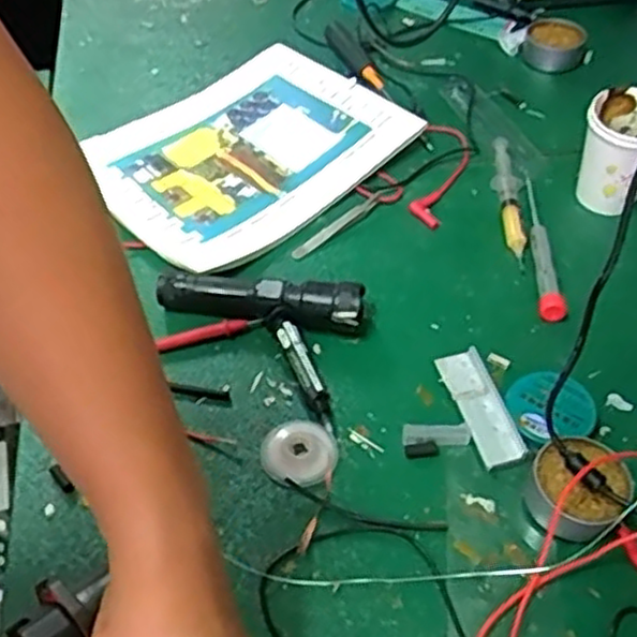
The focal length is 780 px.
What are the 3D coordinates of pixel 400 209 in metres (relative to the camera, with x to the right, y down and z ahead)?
(0.075, -0.099, 0.720)

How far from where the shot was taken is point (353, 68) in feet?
2.794

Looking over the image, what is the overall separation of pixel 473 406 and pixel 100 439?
317 millimetres

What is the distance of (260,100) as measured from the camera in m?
0.821

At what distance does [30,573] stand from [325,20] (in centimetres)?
69.6

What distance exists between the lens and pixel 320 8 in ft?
3.160

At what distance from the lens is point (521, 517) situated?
51.5cm

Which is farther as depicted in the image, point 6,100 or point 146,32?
point 146,32

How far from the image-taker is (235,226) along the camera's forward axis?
69.8cm

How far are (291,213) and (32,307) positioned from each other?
0.433m

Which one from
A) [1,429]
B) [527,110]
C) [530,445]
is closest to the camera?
[530,445]

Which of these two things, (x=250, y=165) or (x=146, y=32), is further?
(x=146, y=32)

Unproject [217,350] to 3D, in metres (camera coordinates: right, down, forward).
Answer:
(-0.081, 0.025, 0.624)

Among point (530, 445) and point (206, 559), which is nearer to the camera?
point (206, 559)

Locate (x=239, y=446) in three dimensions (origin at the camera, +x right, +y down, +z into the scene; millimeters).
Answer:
(-55, 90, 547)

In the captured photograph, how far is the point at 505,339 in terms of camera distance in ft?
1.999

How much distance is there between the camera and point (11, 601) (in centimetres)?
48.7

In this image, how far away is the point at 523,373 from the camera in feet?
1.922

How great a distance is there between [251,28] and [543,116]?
368mm

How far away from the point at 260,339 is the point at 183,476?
278 millimetres

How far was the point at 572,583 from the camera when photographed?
0.486 metres

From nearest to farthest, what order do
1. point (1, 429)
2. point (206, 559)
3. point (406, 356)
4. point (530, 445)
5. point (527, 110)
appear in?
point (206, 559), point (530, 445), point (406, 356), point (527, 110), point (1, 429)

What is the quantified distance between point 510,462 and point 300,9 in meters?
0.669
